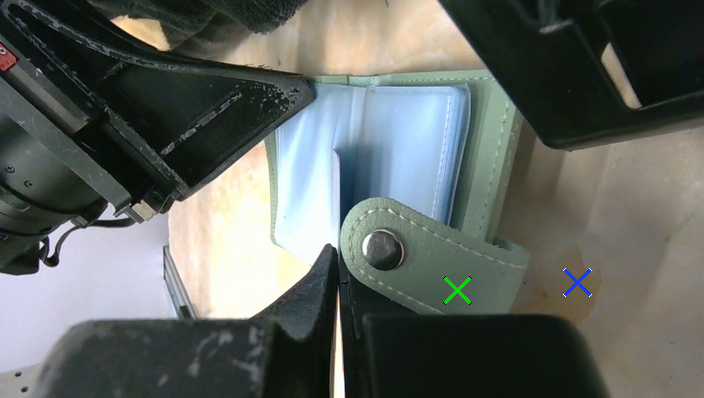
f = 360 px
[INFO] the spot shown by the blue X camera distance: 9.3 cm
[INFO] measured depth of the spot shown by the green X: 9.4 cm
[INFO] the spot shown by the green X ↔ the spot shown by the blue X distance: 3.2 cm
